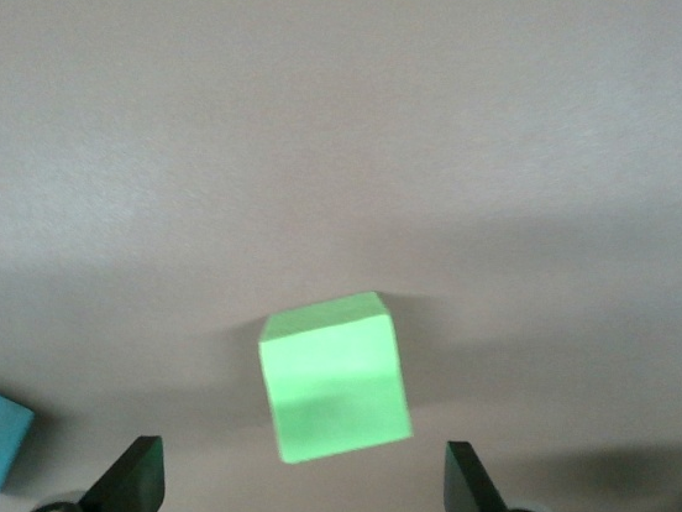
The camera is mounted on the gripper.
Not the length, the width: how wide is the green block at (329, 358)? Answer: around 59 millimeters
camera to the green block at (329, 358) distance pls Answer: around 212 millimeters
